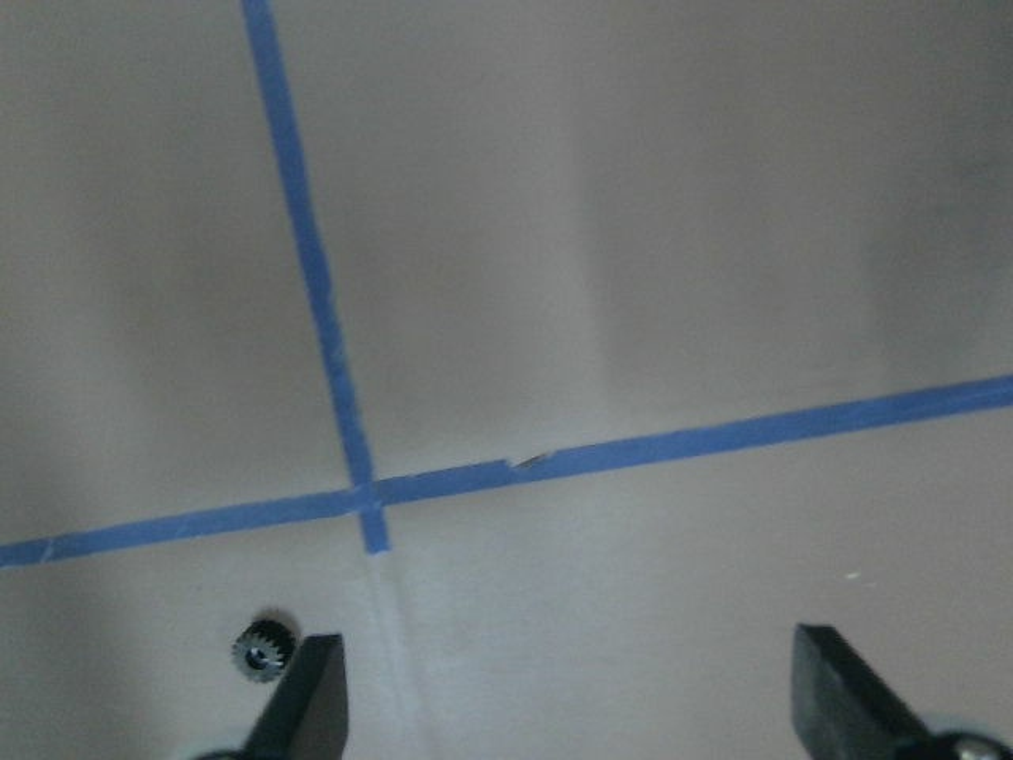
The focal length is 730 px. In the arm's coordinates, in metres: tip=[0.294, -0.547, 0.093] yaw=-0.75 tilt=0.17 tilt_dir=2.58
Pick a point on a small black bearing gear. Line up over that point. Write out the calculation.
Small black bearing gear: at (261, 653)
Where the gripper would land: (592, 511)
Error right in the picture ≈ -0.129 m
Error up in the picture ≈ -0.063 m
Picture right, in the arm's axes = (cos(yaw), sin(yaw)) = (cos(-0.75), sin(-0.75)) = (0.732, -0.682)
Picture up, in the arm's axes = (-sin(yaw), cos(yaw)) = (0.682, 0.732)
Move = error right × picture right + error up × picture up = -0.129 × (0.732, -0.682) + (-0.063) × (0.682, 0.732) = (-0.137, 0.042) m
New position = tip + move = (0.294, -0.547) + (-0.137, 0.042) = (0.157, -0.505) m
Length of the move = √((-0.137)² + 0.042²) = 0.143 m
Lined up before moving (within 0.02 m)? 0.143 ≥ 0.02, so no
